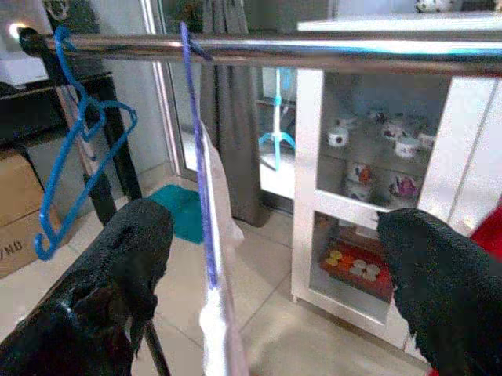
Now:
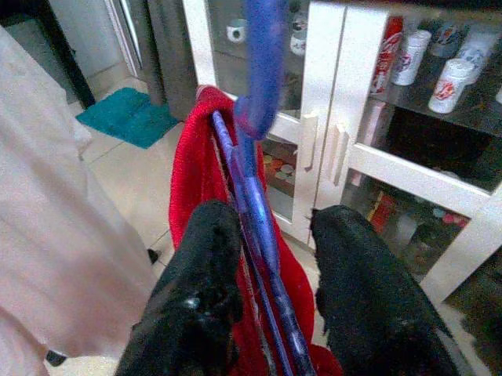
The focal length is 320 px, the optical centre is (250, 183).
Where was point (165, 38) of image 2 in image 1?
[236, 141]
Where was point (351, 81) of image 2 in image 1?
[482, 183]
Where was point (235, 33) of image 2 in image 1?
[338, 138]
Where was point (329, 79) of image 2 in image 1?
[455, 180]
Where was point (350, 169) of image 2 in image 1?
hidden
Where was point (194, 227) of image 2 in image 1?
on the gripper
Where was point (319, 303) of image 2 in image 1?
on the gripper
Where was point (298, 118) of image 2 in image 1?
hidden
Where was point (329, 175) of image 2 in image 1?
hidden
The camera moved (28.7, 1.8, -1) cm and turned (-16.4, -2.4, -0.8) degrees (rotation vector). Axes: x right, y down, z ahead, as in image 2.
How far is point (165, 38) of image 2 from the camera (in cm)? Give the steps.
Same point in image 1: (236, 141)
Lens distortion: small
With the camera's turn undone = (236, 141) rotated by (16.4, 2.4, 0.8) degrees = (250, 41)
Parallax in x = 250 - 165 = 85 px
Pixels from centre = 250 - 250 = 0 px
Depth = (focal length * move right - pixels from centre * move ahead) / parallax = (320 * 28.7 - 0 * (-1)) / 85 = (9184 - 0) / 85 = 9184 / 85 = 108.0 cm
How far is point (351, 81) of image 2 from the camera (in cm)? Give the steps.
Same point in image 1: (482, 183)
Lens distortion: small
With the camera's turn undone = (482, 183) rotated by (16.4, 2.4, 0.8) degrees = (514, 91)
Parallax in x = 514 - 351 = 163 px
Pixels from centre = 514 - 250 = 264 px
Depth = (focal length * move right - pixels from centre * move ahead) / parallax = (320 * 28.7 - 264 * (-1)) / 163 = (9184 - (-264)) / 163 = 9448 / 163 = 58.0 cm
